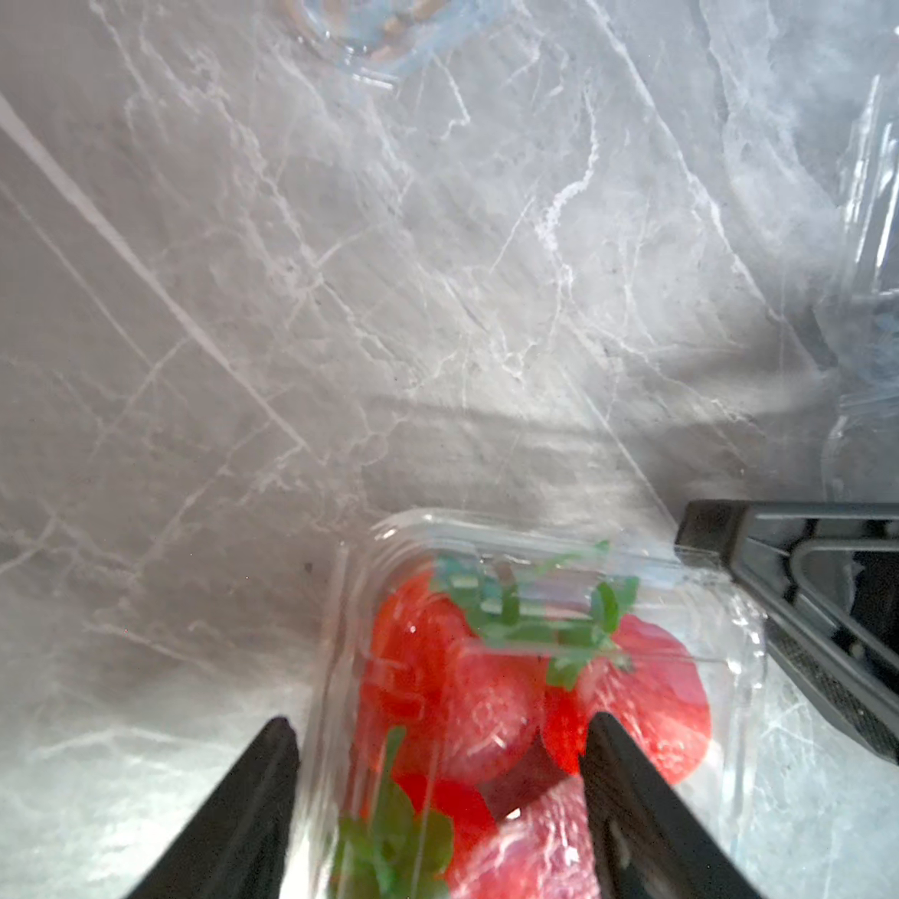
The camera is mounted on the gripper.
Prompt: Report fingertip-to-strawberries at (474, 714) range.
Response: 1.1 centimetres.

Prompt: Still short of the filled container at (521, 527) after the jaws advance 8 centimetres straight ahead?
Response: No

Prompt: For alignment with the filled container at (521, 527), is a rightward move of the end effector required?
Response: Yes

